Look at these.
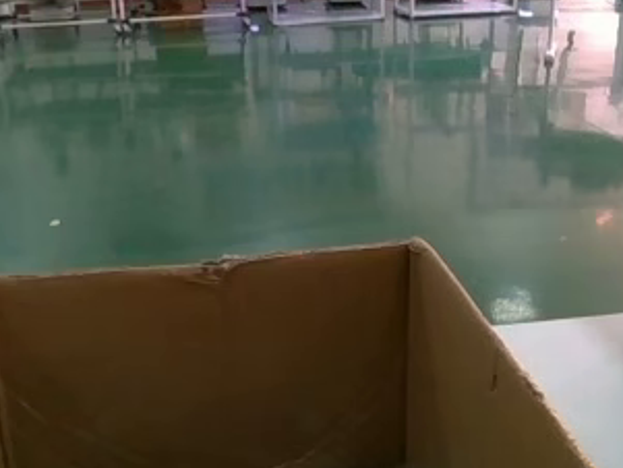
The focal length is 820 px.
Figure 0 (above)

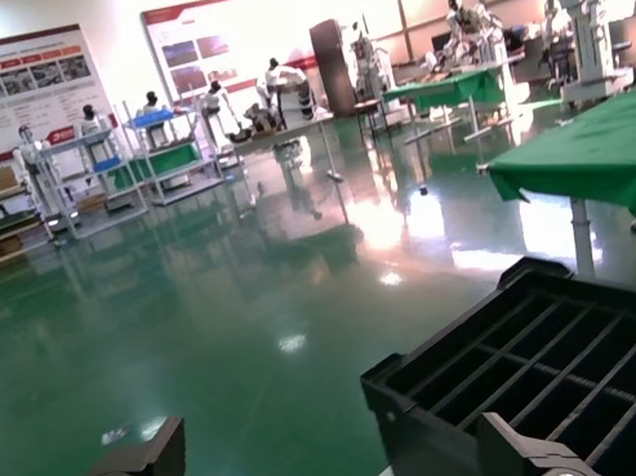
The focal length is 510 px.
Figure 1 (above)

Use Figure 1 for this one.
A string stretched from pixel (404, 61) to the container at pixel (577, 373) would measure 797 centimetres.
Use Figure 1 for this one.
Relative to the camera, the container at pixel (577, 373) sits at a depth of 55 centimetres.
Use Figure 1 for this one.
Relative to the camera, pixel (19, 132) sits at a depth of 612 centimetres.
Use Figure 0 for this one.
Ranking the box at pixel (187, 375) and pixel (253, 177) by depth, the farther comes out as pixel (253, 177).
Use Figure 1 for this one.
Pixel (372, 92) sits 642 centimetres from the camera.
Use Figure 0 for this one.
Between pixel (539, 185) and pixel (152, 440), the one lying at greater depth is pixel (539, 185).
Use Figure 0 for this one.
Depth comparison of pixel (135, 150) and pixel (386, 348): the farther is pixel (135, 150).
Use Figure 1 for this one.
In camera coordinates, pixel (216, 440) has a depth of 199 centimetres.
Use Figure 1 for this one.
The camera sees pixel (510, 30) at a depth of 644 centimetres.
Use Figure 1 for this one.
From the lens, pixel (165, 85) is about 691 centimetres away.
